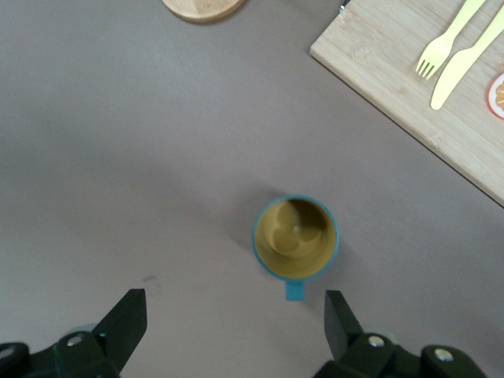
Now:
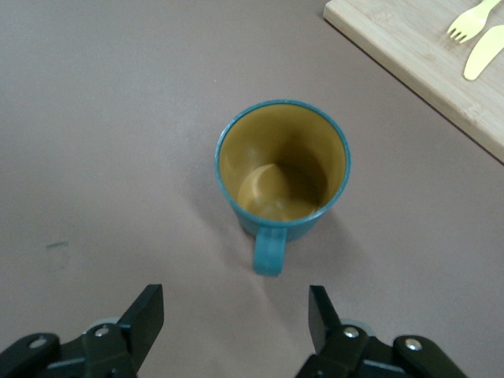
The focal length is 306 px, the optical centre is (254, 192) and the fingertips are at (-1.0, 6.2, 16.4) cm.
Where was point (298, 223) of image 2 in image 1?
[313, 275]
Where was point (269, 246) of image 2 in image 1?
[294, 289]
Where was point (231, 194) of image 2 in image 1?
[260, 248]
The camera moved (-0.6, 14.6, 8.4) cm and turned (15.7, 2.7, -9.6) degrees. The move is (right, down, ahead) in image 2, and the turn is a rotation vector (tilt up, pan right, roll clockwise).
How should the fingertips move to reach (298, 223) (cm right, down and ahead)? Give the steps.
In image 1: (313, 275)
Lens distortion: small
With the camera's turn undone = (313, 275) rotated by (-15.7, -2.7, 9.6) degrees = (281, 383)
Parallax in y = 383 - 223 = 160 px
Pixels from centre = 383 - 192 = 191 px
Depth = (focal length × move down - pixels from centre × move ahead) / parallax = (306 × 14.6 - 191 × 8.4) / 160 = (4467.6 - 1604.4) / 160 = 2863.2 / 160 = 17.9 cm
Right of the camera = (x - centre x) × depth / focal length = (298 - 254) × 17.9 / 306 = 2.6 cm
Down from the camera = (y - centre y) × depth / focal length = (223 - 192) × 17.9 / 306 = 1.8 cm
From the fingertips = (right, down, depth) - fingertips = (2.6, 1.8, 17.9) - (-1.0, 6.2, 16.4) = (3.6, -4.4, 1.5) cm
Is that point where the fingertips would close? no
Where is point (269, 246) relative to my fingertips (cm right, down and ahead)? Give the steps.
In image 1: (294, 289)
Lens distortion: small
With the camera's turn undone = (294, 289) rotated by (-15.7, -2.7, 9.6) degrees = (257, 397)
Parallax in y = 397 - 246 = 151 px
Pixels from centre = 397 - 192 = 205 px
Depth = (focal length × move down - pixels from centre × move ahead) / parallax = (306 × 14.6 - 205 × 8.4) / 151 = (4467.6 - 1722) / 151 = 2745.6 / 151 = 18.2 cm
Right of the camera = (x - centre x) × depth / focal length = (269 - 254) × 18.2 / 306 = 0.9 cm
Down from the camera = (y - centre y) × depth / focal length = (246 - 192) × 18.2 / 306 = 3.2 cm
From the fingertips = (right, down, depth) - fingertips = (0.9, 3.2, 18.2) - (-1.0, 6.2, 16.4) = (1.9, -3.0, 1.8) cm
Is that point where the fingertips would close? no
